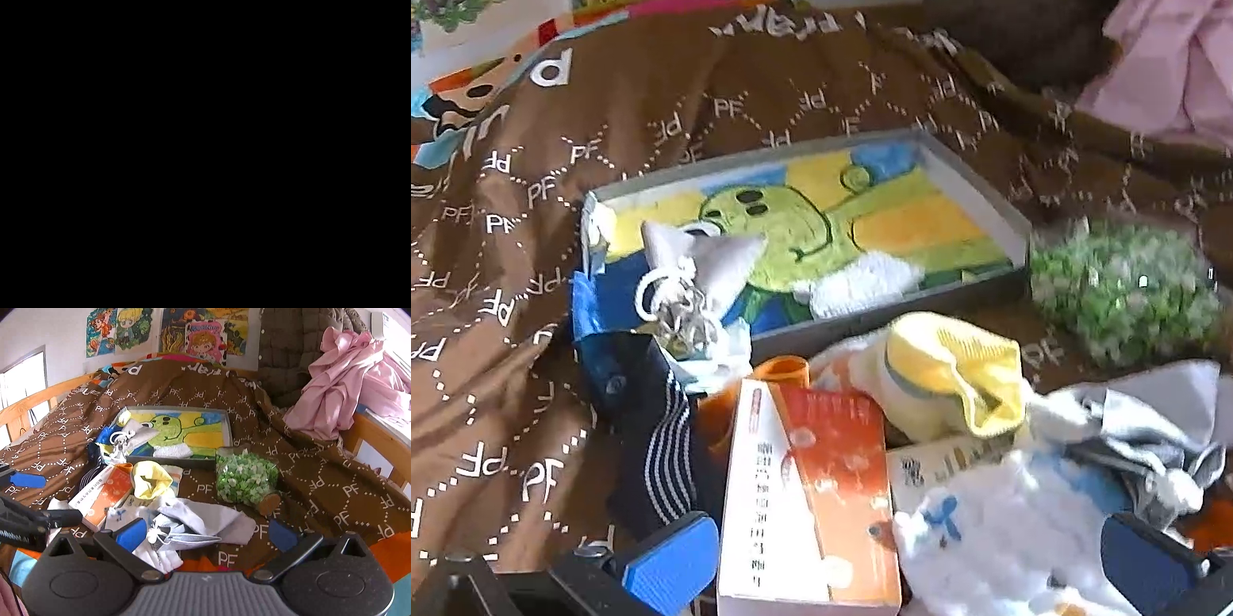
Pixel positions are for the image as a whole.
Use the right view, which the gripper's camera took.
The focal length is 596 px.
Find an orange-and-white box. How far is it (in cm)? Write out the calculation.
Location: (807, 509)
Edge pixels: (724, 506), (891, 519)
Apparent size = sqrt((891 - 724)^2 + (519 - 506)^2) = 168 px
Actual size ≈ 7.5 cm
Distance = focal length * actual size / apparent size = 596 * 7.5 / 168 = 26.6 cm
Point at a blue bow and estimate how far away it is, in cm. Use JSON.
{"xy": [943, 518], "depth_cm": 26.4}
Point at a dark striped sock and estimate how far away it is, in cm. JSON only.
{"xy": [658, 437], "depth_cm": 29.8}
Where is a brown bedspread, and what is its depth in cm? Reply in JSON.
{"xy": [428, 319], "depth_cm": 33.4}
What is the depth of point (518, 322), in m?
0.387
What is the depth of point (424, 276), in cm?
39.7
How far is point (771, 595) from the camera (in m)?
0.221
